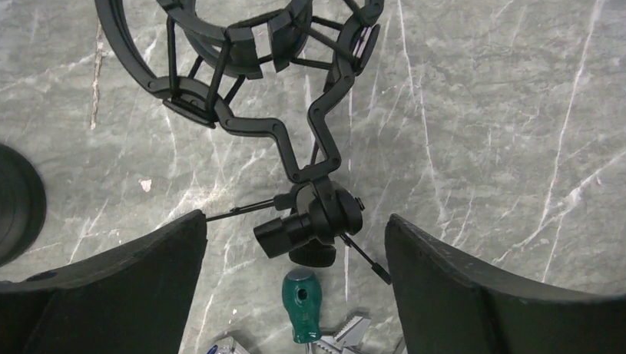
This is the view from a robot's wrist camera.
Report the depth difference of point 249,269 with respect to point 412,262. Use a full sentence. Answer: Compared with point 412,262, point 249,269 is farther from the lens by 0.184 metres.
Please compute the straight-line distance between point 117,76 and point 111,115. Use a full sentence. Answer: The distance of point 117,76 from point 111,115 is about 0.035 metres.
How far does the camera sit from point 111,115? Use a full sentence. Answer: Looking through the camera, point 111,115 is about 0.283 metres away.
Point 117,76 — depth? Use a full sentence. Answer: Point 117,76 appears at a camera distance of 0.285 metres.
